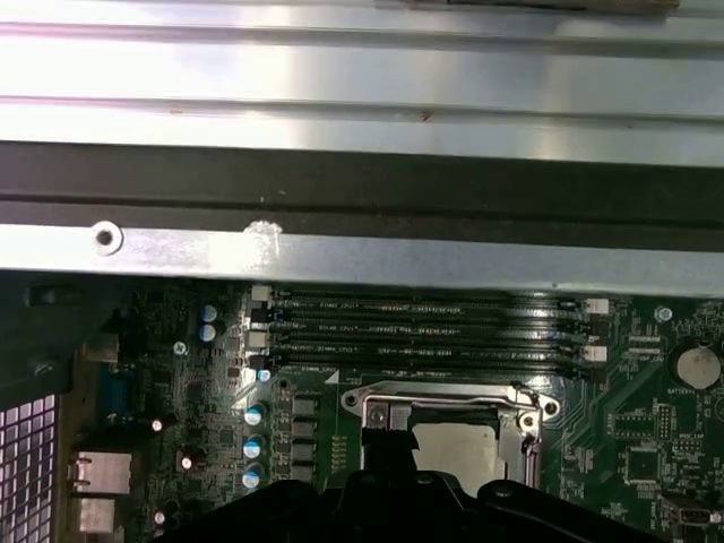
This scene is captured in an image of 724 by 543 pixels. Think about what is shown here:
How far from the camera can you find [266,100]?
24.0cm

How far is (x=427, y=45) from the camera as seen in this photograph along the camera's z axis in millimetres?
243

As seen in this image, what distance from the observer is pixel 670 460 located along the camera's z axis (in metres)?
0.212

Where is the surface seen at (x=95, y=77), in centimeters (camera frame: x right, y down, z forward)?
(-13.9, -10.4, 23.0)

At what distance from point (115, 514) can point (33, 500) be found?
1.31 inches

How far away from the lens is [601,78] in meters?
0.240

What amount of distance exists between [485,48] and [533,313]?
0.480ft

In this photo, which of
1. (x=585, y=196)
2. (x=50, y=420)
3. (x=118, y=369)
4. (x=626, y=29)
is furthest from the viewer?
(x=626, y=29)

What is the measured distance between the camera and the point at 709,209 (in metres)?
0.064

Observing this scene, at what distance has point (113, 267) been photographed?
65mm

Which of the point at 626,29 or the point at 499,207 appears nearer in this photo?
the point at 499,207

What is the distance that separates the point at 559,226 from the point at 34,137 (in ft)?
0.888

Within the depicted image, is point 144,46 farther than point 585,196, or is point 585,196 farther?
point 144,46

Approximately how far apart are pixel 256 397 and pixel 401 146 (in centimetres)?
14.9

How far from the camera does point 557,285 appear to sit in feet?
0.212

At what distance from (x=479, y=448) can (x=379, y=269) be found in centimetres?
17.0

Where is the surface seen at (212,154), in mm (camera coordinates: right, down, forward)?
(-22, -18, 65)

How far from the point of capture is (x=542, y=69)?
0.791 feet

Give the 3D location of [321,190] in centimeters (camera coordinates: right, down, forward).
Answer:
(-0.6, -1.2, 6.4)

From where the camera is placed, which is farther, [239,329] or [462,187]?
[239,329]

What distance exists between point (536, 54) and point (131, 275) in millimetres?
250

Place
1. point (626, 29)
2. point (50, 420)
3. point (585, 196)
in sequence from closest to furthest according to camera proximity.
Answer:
point (585, 196), point (50, 420), point (626, 29)

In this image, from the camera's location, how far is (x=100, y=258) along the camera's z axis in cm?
6.5
